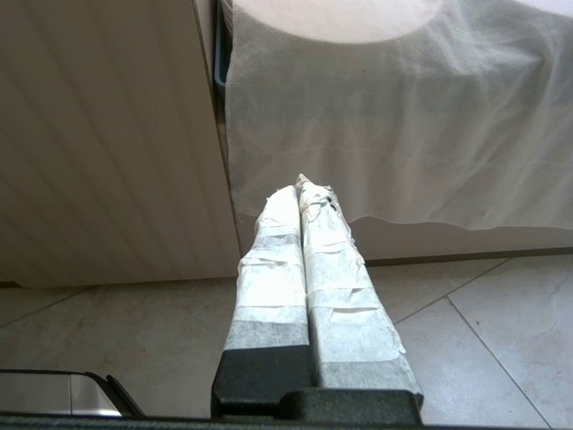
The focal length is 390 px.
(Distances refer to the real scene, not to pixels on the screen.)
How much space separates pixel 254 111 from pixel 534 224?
48.1 centimetres

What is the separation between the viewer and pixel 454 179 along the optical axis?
49.4 cm

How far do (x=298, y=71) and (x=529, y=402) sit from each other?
63.7 centimetres

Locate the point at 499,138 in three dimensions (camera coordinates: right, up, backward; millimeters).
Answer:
(240, 86, -441)

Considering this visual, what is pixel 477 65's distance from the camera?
1.266 ft

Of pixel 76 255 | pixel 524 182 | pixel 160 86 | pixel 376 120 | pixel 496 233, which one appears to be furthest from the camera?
pixel 496 233

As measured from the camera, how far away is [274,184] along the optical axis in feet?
1.562

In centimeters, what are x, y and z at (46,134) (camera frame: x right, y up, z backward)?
(-24.2, 8.1, -37.0)

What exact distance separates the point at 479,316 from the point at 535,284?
14.0 centimetres

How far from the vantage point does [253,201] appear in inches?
19.91

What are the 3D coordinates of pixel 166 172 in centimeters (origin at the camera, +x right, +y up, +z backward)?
(-13.9, 4.9, -43.8)

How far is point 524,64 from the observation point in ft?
1.277

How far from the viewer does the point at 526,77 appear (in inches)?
15.55

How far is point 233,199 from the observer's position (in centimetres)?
50.4

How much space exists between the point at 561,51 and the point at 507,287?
0.484m

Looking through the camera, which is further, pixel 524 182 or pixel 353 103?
pixel 524 182

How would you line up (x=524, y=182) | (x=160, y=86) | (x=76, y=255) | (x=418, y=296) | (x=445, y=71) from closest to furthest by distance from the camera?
(x=160, y=86) → (x=445, y=71) → (x=524, y=182) → (x=76, y=255) → (x=418, y=296)

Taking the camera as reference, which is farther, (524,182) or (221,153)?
(524,182)

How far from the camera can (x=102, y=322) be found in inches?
27.32

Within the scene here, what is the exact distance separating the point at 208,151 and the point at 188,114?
0.055m

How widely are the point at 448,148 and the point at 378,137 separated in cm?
8.5

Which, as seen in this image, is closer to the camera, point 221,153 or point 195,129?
point 195,129

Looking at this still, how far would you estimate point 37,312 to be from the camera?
2.301 feet
